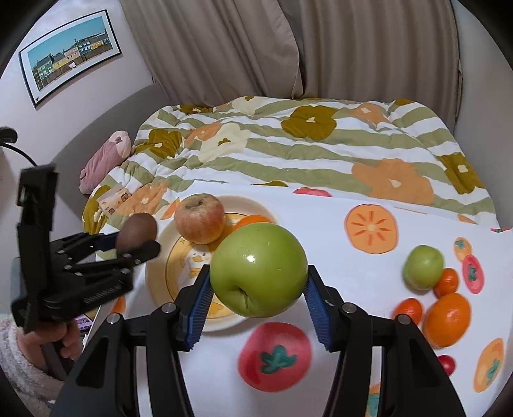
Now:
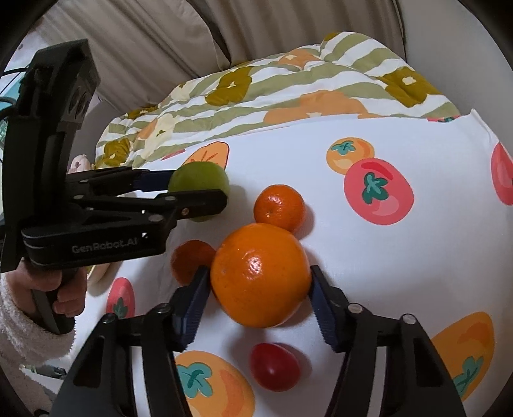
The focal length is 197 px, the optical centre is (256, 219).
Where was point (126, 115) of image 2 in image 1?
[178, 107]
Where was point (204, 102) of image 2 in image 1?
[278, 126]
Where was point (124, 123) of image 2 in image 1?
[176, 115]
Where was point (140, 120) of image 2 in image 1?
[194, 117]
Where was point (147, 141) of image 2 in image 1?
[205, 144]
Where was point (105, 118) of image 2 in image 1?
[155, 101]
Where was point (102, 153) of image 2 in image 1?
[145, 137]
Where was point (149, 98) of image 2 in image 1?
[206, 98]
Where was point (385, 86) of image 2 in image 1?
[445, 168]
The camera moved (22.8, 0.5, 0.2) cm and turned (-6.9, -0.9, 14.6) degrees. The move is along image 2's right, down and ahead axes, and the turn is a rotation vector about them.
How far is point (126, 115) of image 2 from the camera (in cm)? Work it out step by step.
Same point in image 1: (178, 107)
Lens distortion: too large to triangulate
Estimated depth ≈ 106.3 cm
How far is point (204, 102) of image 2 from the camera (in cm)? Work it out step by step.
Same point in image 1: (278, 126)
Lens distortion: too large to triangulate
Estimated depth ≈ 75.7 cm
